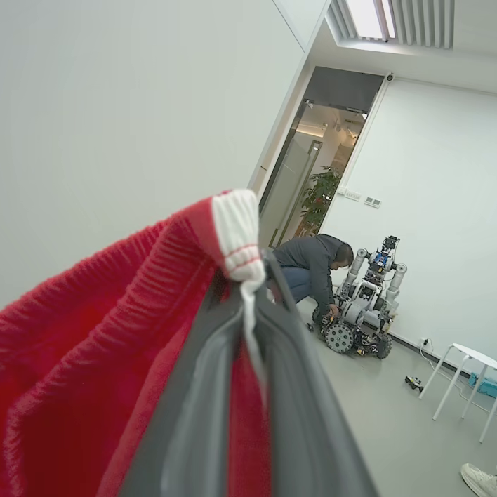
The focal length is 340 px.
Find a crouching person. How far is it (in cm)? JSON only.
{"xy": [312, 270], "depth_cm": 282.7}
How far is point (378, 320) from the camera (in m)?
2.890
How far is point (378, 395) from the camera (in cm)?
221.0
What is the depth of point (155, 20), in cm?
62.9
